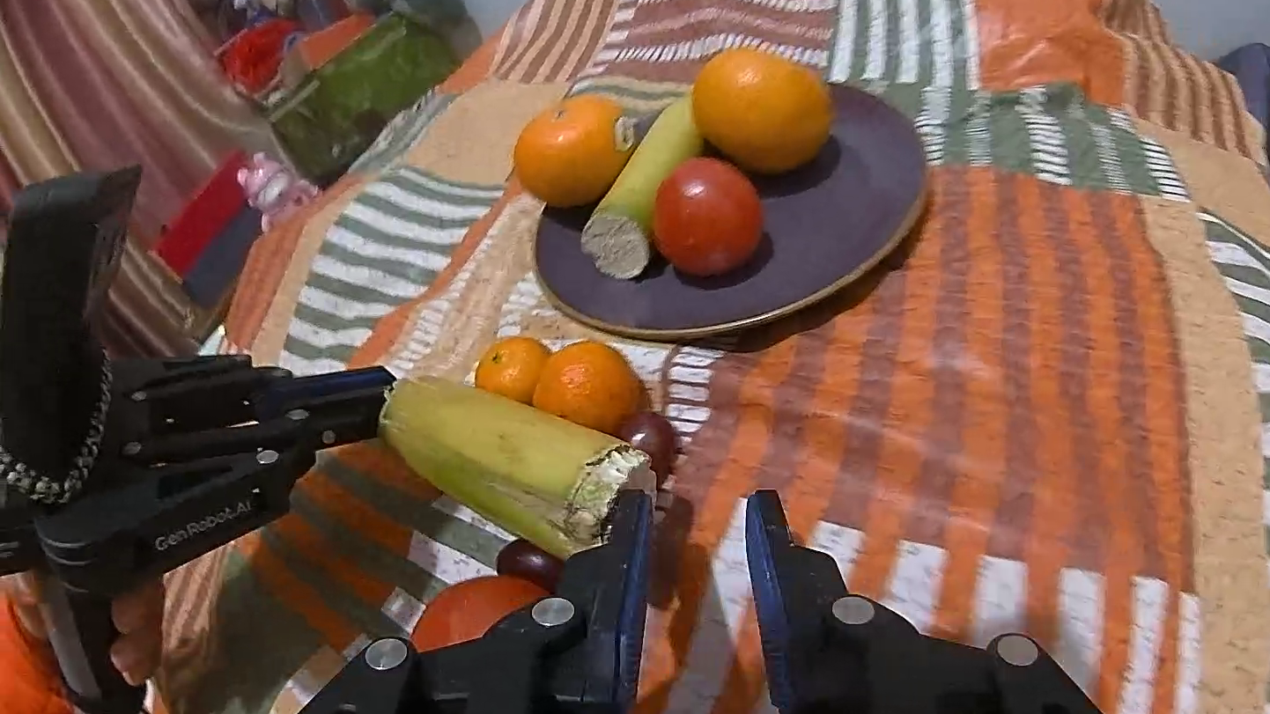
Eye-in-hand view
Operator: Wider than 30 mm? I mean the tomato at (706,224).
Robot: yes
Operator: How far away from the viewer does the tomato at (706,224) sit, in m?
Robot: 0.200 m
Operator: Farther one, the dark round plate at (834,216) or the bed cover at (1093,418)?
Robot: the dark round plate
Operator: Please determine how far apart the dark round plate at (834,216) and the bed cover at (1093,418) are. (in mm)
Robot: 135 mm
